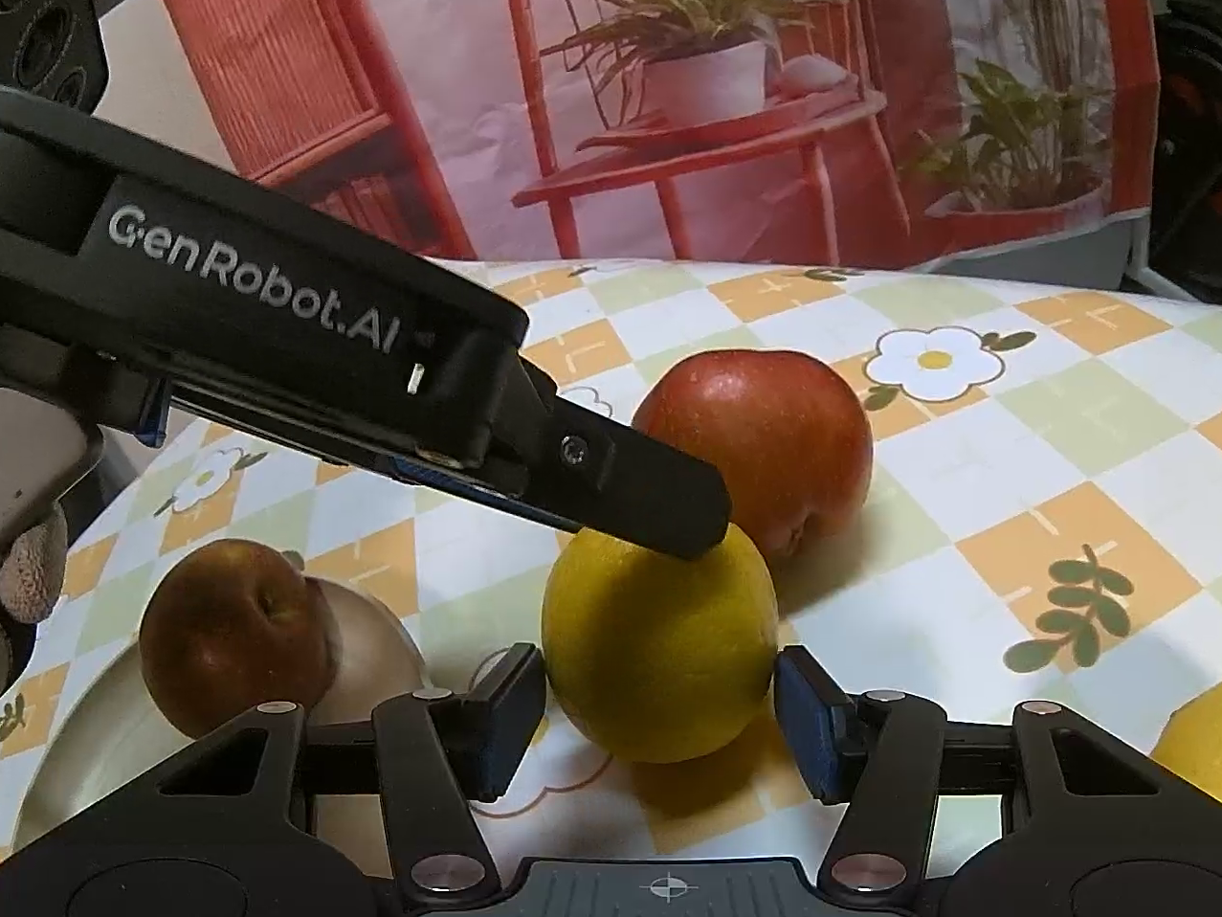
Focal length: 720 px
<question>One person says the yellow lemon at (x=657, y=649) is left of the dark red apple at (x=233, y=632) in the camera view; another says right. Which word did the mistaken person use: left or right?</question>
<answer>left</answer>
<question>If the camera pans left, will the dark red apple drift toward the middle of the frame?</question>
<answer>yes</answer>
